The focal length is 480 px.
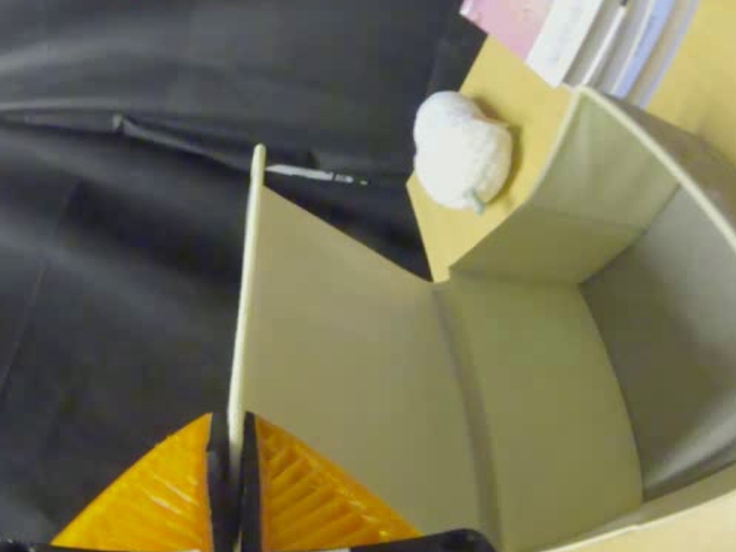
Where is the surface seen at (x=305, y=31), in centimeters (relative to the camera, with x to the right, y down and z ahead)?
(-8.2, -46.6, 71.4)

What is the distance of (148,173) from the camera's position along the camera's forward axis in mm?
788

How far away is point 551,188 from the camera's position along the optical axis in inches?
12.28

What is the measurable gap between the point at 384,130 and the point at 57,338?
2.361 feet

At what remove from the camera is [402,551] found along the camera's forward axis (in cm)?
7.4

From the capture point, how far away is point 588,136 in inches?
11.05

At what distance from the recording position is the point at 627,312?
1.216ft

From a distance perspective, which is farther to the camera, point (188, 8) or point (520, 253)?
point (188, 8)

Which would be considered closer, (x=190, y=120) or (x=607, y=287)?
(x=607, y=287)

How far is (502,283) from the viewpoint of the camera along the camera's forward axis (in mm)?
384

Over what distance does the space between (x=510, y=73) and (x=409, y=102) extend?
0.29 m

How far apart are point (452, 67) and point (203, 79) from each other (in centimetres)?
45.4

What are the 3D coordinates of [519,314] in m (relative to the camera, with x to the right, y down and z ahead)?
(0.119, 0.035, 0.366)

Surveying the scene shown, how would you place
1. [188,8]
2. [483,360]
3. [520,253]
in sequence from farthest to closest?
[188,8] → [520,253] → [483,360]

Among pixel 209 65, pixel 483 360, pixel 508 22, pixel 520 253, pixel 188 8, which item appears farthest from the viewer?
pixel 209 65

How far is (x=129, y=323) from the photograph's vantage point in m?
0.65

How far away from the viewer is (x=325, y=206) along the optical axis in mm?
929

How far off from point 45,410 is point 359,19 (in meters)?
0.85

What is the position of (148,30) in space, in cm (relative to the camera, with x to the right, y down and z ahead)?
(-34.7, -47.8, 65.7)

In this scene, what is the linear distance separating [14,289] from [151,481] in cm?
69.1

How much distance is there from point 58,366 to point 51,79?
60.6 centimetres

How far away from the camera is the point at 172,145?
0.84 m

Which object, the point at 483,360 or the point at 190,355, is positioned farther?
the point at 190,355
